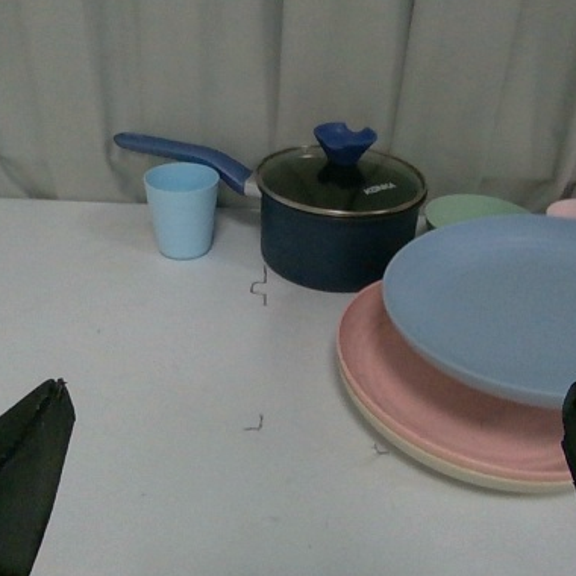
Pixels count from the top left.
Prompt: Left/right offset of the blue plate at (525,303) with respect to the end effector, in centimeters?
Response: Just about 19.3 centimeters right.

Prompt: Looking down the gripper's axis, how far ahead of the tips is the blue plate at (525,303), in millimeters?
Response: Approximately 288 millimeters.

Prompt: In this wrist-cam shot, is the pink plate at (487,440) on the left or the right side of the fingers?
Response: Should be right.

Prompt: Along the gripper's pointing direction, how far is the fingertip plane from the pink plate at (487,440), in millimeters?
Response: I'd say 218 millimeters.

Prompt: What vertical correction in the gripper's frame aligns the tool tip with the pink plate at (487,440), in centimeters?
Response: The gripper should go 24.6 centimeters down.

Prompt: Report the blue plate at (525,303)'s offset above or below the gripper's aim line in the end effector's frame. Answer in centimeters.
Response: Move the gripper 18.0 centimeters down.

